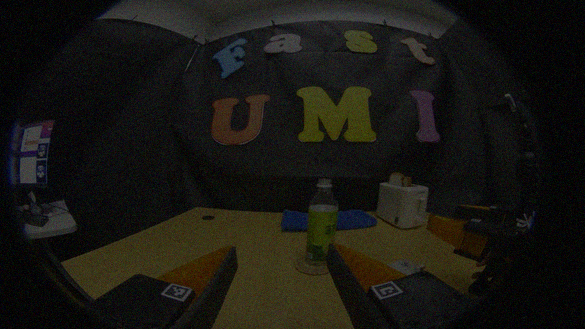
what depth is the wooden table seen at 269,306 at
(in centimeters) 17.7
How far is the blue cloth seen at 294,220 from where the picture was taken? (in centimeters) 58.7
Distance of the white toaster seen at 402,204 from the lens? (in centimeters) 48.7
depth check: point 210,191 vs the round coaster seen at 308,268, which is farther point 210,191
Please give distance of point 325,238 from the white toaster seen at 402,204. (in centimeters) 35.1
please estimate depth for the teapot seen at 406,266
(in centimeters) 23.9
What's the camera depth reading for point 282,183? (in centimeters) 72.5
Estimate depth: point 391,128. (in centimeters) 70.6
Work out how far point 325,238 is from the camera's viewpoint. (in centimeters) 30.6
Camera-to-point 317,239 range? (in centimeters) 30.7
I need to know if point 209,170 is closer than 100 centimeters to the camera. yes
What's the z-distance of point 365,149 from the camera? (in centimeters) 70.8
